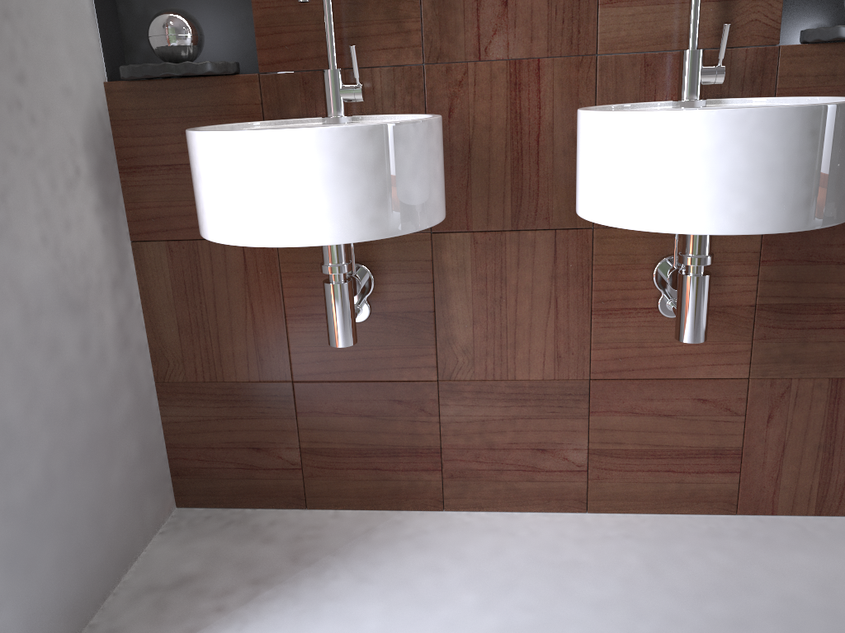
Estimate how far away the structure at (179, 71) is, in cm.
141.0
